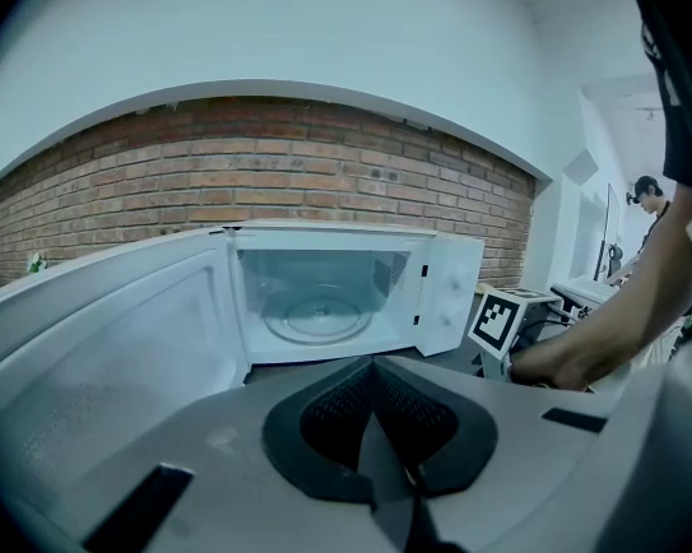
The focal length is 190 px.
From the look of it, the spot at pixel (323, 119) is 547 millimetres from the camera.
The range from the camera to the spot at pixel (444, 221) is 764 millimetres.
The z-distance from the camera to the spot at pixel (352, 186) is 647 millimetres.
From the lens, the spot at pixel (374, 335) is about 378 millimetres away.
Of the spot at pixel (329, 150) and the spot at pixel (370, 238), the more distant from the viewpoint is the spot at pixel (329, 150).
The spot at pixel (273, 302) appears at a camera distance of 472 millimetres.
The distance of the spot at pixel (374, 335) from the spot at pixel (323, 119) is about 697 millimetres.
